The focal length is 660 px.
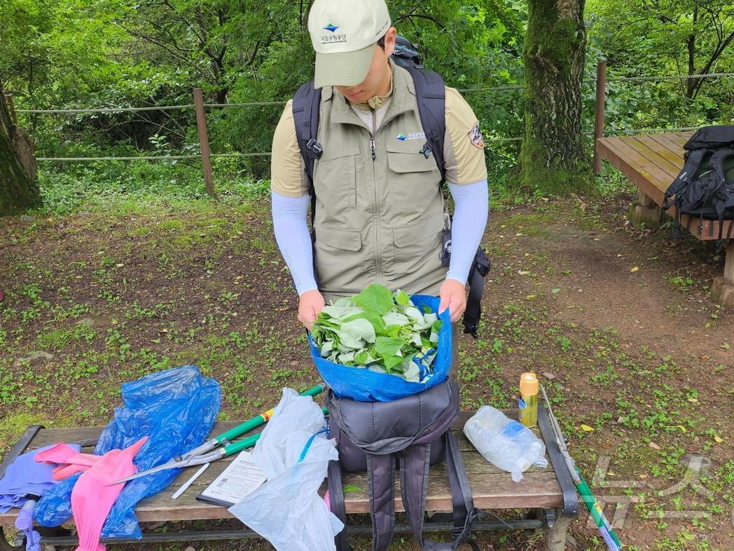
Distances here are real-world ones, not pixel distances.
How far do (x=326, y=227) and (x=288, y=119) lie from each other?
1.18 ft

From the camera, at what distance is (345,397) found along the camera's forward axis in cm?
205

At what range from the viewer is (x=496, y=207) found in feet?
22.2

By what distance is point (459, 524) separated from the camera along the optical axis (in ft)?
7.02

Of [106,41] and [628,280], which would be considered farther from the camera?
[106,41]

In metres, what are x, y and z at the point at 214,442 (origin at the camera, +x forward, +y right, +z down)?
(2.49, -0.57, 0.63)

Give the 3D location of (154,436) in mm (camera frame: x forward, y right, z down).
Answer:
(2459, -786, 595)

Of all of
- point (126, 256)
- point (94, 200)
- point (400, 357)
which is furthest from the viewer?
point (94, 200)

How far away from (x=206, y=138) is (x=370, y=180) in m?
6.22

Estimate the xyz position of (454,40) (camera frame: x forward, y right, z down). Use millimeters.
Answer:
(7645, 1003, -2702)

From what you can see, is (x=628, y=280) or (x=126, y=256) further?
(x=126, y=256)

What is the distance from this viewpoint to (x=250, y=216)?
7.00 m

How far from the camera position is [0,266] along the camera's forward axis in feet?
18.7

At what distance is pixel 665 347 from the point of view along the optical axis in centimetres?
387

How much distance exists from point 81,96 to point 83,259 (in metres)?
7.37

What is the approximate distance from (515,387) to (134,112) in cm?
1122

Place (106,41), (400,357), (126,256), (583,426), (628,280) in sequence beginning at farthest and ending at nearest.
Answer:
1. (106,41)
2. (126,256)
3. (628,280)
4. (583,426)
5. (400,357)

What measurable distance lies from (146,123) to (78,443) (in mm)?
11862

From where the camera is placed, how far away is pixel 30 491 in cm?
225

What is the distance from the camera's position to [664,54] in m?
11.3

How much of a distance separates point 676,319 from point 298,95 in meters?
3.12

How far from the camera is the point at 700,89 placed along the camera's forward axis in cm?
1111

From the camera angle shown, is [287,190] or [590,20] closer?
[287,190]
